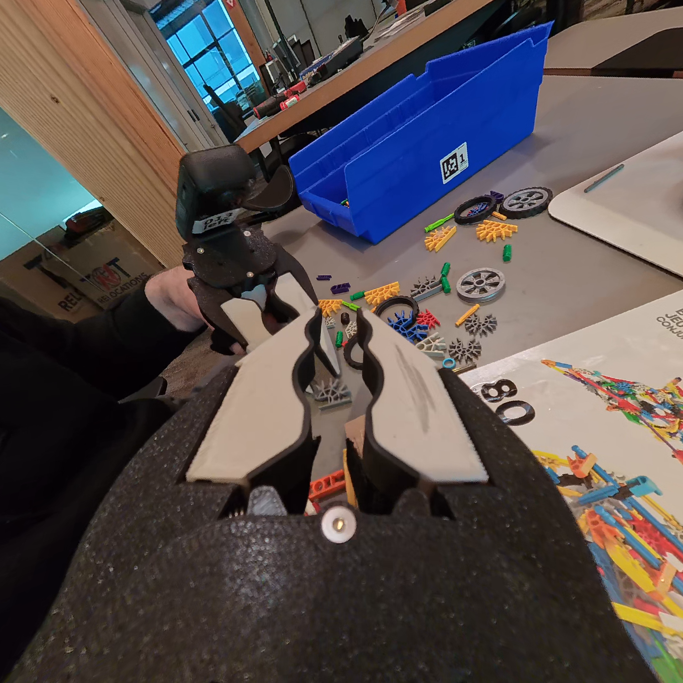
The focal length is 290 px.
Operator: From the viewpoint of this shot, is the point at (451, 474) under 3 inches away? Return JSON.
Robot: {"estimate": true}
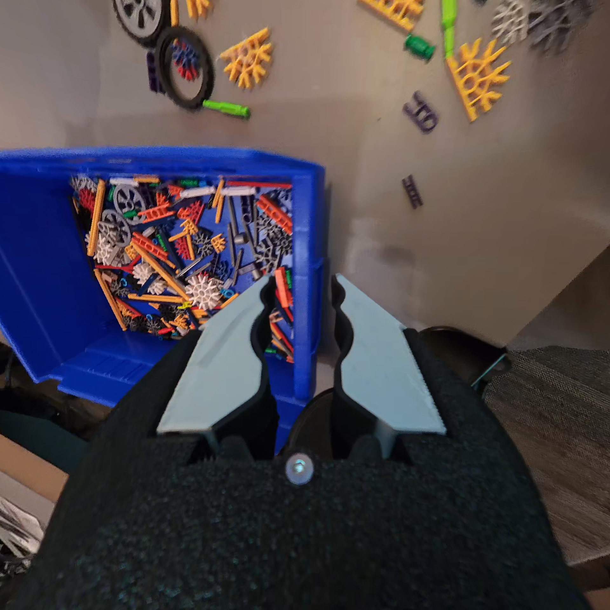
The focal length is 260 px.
Operator: From the viewpoint of this shot, is the point at (132, 231) under 4 inches away? Return JSON.
Robot: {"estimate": false}
